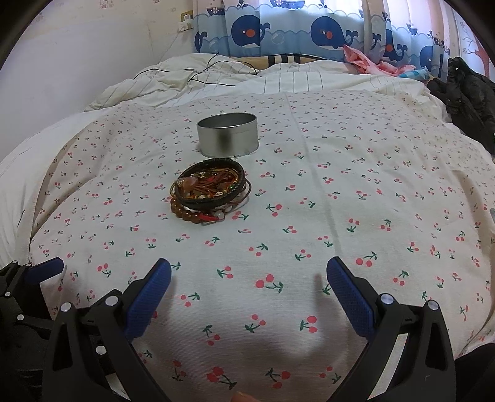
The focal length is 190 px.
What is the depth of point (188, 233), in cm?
17.9
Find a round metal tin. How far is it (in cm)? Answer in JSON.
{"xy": [227, 134], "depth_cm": 25.4}
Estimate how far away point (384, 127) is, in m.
0.301
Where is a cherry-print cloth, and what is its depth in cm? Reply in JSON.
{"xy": [339, 198], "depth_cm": 17.6}
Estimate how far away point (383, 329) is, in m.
0.046
